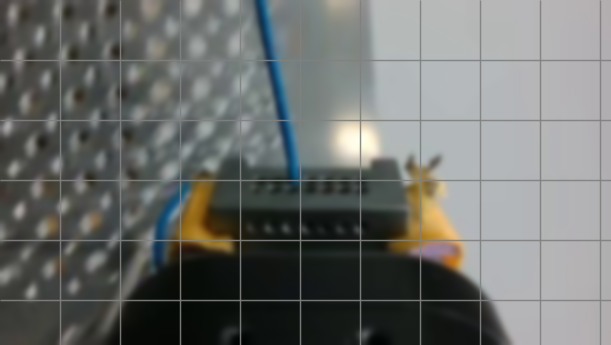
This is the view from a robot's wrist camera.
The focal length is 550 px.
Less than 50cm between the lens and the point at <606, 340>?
Yes.
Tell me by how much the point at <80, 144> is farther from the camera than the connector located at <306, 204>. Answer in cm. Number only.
17
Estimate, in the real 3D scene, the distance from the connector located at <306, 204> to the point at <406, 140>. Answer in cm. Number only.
23
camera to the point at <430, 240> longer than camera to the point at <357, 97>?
No.
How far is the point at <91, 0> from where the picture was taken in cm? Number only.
27
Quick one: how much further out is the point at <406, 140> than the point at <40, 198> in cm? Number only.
5
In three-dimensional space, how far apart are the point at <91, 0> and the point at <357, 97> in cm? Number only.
15
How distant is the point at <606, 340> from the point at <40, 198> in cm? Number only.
38
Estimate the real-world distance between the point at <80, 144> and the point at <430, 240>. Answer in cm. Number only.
23
